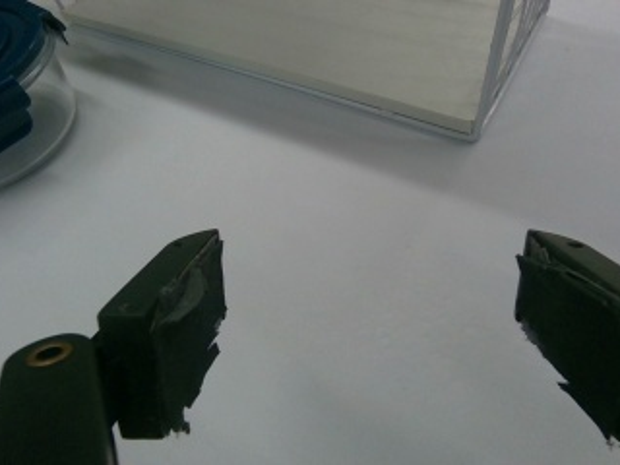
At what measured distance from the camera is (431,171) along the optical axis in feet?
0.804

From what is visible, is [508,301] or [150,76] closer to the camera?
[508,301]

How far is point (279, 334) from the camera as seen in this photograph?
0.664 feet

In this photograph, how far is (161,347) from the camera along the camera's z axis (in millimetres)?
69

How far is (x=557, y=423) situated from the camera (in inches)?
6.38

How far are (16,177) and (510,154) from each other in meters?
0.315

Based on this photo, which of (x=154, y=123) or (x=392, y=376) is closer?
(x=392, y=376)

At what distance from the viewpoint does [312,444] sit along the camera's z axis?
17.3 cm

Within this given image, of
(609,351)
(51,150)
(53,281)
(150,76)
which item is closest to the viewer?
(609,351)

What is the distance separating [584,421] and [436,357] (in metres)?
0.061

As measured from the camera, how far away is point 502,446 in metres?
0.161

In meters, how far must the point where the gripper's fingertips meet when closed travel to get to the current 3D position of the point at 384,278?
0.103

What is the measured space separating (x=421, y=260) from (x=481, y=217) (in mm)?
43

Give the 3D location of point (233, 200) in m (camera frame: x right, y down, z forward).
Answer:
(-0.045, -0.019, 0.255)

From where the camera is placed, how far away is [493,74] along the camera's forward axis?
0.218 m

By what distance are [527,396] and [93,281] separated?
22.2cm

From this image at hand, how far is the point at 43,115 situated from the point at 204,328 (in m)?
0.300

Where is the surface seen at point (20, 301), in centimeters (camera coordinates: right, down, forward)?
(-15.6, 3.7, 23.5)

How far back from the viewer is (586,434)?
158mm

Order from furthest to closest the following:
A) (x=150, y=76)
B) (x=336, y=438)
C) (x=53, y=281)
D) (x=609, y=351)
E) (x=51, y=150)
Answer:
1. (x=150, y=76)
2. (x=51, y=150)
3. (x=53, y=281)
4. (x=336, y=438)
5. (x=609, y=351)

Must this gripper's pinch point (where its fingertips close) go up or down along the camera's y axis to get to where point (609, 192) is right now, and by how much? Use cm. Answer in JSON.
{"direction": "up", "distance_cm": 2.8}

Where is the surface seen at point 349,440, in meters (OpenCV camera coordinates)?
(0.016, 0.085, 0.171)

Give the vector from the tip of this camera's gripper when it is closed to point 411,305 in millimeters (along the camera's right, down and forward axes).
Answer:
(34, 29, 89)

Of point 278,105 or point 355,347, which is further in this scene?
point 278,105

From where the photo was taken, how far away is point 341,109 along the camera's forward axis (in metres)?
0.287

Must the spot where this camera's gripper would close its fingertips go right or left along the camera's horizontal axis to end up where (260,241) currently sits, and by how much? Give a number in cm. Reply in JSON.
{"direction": "left", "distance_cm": 4.2}
